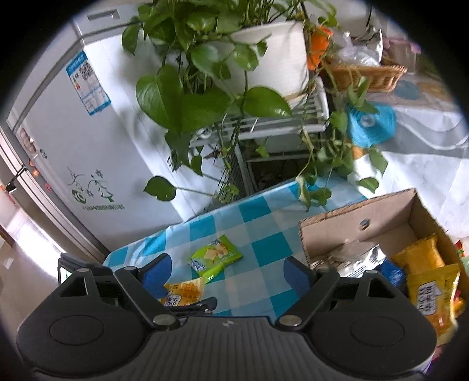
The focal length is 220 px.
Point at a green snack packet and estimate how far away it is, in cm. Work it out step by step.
Position in the image: (209, 261)
Opposite edges: (195, 271), (232, 244)
Apparent span = √((232 − 195)² + (271 − 244)²) = 46 px
True span ≈ 7.7 cm
Distance = focal length × true span ÷ apparent span = 220 × 7.7 ÷ 46 = 36.8 cm
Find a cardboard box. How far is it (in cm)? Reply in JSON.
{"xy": [399, 220], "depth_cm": 24.7}
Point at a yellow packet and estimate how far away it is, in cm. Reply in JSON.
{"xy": [188, 292], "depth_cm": 30.4}
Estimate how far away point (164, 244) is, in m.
0.433
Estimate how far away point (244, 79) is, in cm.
25.5
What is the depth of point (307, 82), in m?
0.312
